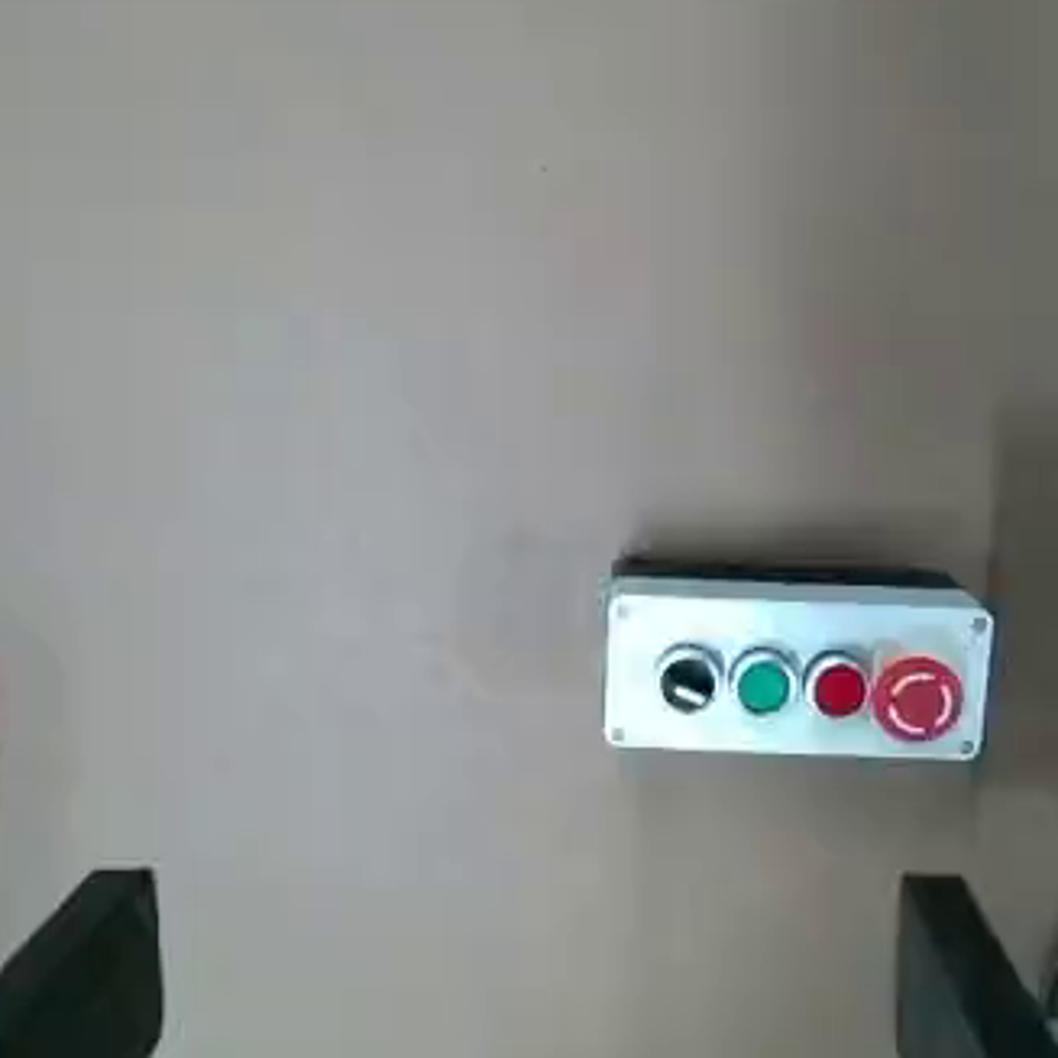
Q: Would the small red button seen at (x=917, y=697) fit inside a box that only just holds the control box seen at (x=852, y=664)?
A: yes
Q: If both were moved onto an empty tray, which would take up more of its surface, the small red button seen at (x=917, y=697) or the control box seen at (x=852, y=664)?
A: the control box
